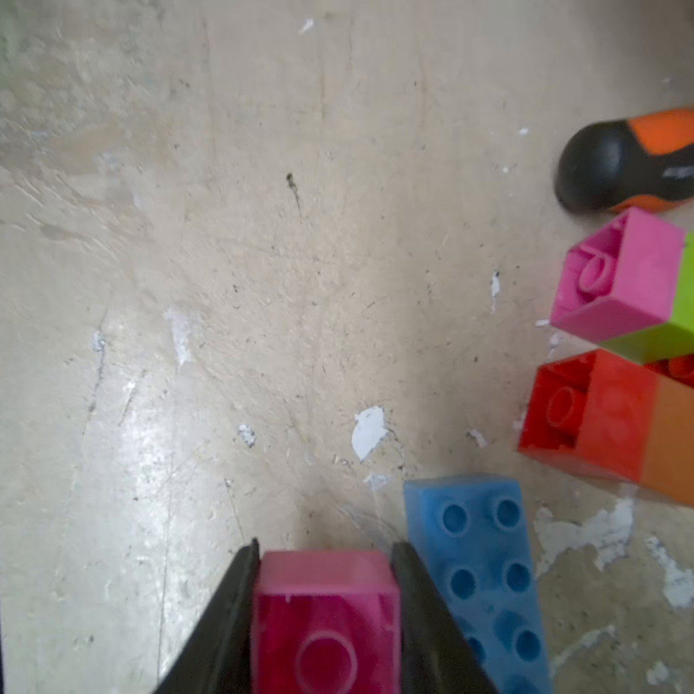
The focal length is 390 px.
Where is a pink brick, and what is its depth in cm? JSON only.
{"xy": [617, 285], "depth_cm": 12.1}
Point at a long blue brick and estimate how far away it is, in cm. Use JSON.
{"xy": [467, 526], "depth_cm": 11.2}
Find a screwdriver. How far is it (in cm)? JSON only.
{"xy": [652, 160], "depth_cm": 13.2}
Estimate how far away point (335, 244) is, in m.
0.152
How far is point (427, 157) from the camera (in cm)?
16.2
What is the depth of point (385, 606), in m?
0.080
